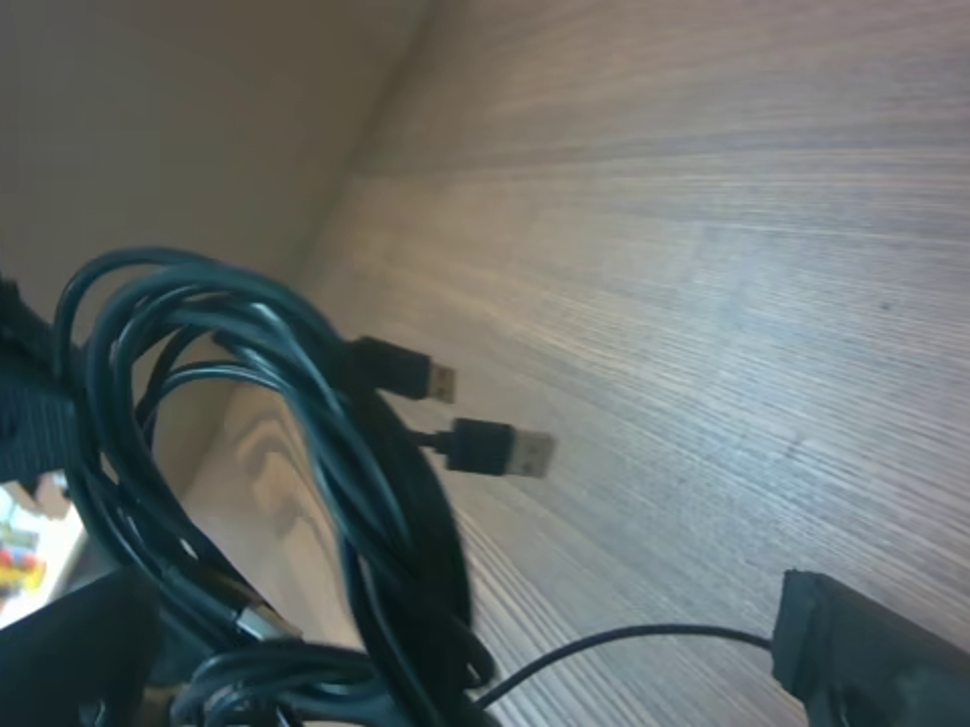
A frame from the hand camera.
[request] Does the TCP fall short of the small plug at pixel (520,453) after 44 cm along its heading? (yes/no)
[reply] No
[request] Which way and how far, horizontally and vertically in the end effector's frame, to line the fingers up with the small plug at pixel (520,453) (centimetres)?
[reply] It's 2.6 cm right and 15.2 cm down.
